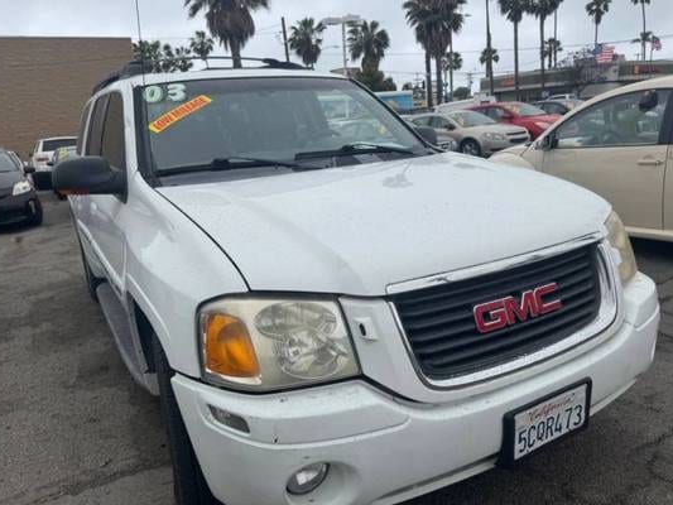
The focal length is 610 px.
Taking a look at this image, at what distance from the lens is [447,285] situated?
1825 mm

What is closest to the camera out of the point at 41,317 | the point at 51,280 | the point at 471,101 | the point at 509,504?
the point at 509,504

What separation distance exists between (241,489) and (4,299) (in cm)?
485

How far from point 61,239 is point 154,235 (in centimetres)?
727

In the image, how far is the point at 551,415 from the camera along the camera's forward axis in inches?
77.4

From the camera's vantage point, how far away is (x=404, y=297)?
5.84 feet

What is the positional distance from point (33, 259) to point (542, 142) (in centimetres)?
599

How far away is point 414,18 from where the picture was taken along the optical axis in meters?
41.1

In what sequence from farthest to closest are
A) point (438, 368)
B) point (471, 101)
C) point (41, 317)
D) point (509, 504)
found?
point (471, 101)
point (41, 317)
point (509, 504)
point (438, 368)

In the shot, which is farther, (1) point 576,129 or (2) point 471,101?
(2) point 471,101

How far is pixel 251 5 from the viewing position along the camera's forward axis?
107 ft

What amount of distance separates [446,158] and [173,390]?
184cm

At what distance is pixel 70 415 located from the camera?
10.6 ft

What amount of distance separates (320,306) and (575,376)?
0.89m

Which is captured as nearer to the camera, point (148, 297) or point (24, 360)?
point (148, 297)

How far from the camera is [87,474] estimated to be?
2.69 m

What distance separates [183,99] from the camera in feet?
10.2

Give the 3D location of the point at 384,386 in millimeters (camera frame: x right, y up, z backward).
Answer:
(135, -380, -1737)

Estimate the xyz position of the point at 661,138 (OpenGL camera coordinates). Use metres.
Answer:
(2.62, 0.92, -5.01)

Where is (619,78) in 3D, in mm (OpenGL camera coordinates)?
(24324, 14936, -53229)

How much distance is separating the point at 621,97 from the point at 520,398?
4.40 metres

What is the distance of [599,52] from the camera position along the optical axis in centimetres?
5575
